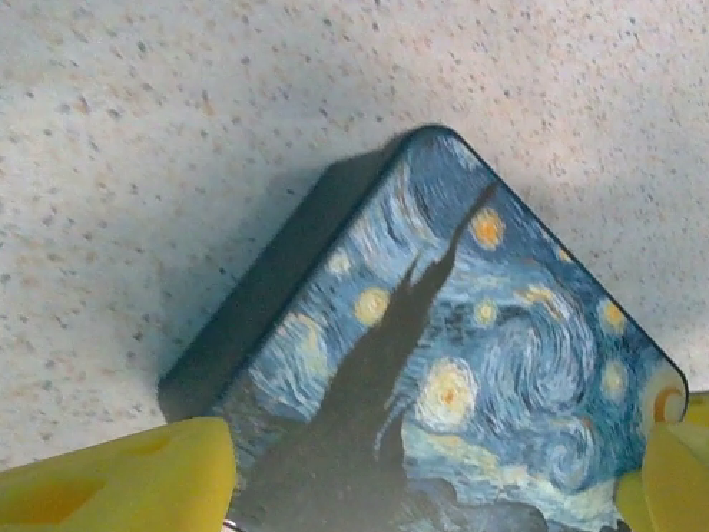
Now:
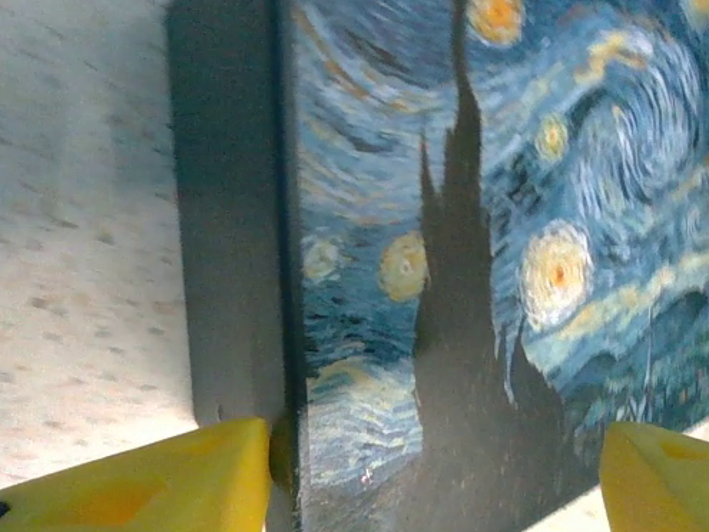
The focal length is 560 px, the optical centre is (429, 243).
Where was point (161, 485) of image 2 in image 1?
on the gripper
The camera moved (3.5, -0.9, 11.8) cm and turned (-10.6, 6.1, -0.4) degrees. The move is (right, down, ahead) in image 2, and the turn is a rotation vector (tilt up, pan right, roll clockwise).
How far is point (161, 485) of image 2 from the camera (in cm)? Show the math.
Match in image 1: it moves with the camera, so can't triangulate
Depth by eye ≈ 7.0 cm
